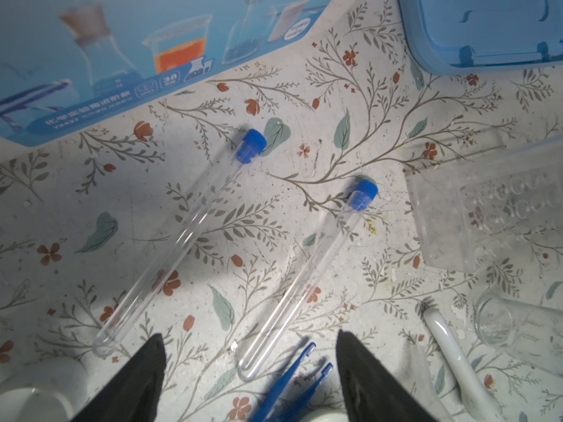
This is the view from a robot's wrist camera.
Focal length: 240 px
[request] Does a tool sliding straight from the pestle seen at (450, 347) to the tweezers seen at (280, 385) move toward the image's left edge?
[reply] yes
[request] Assuming x increases rightward, does the pestle seen at (450, 347) have a smaller x-coordinate than the image's centre pixel?
[reply] no
